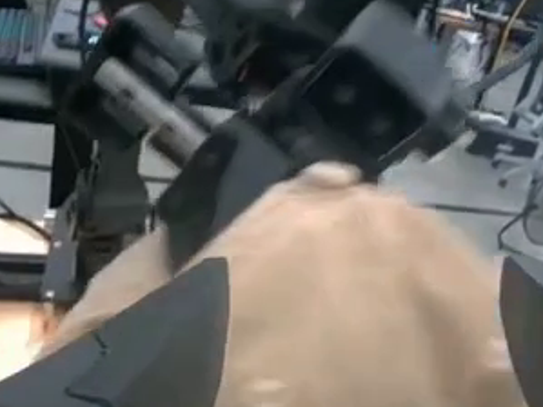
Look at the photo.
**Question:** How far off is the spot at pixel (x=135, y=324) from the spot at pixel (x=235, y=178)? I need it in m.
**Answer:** That's roughly 0.14 m.

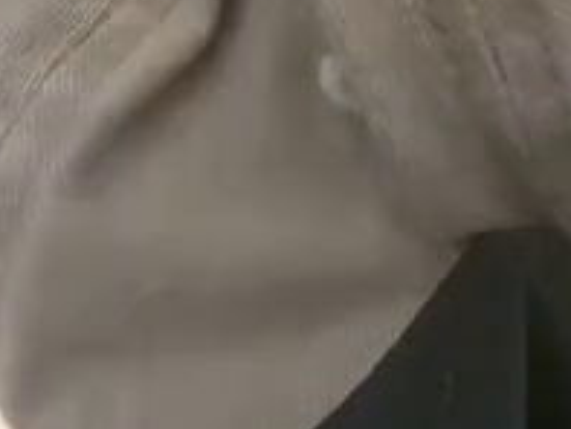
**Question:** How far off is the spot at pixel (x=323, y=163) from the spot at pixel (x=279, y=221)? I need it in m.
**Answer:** That's roughly 0.01 m.

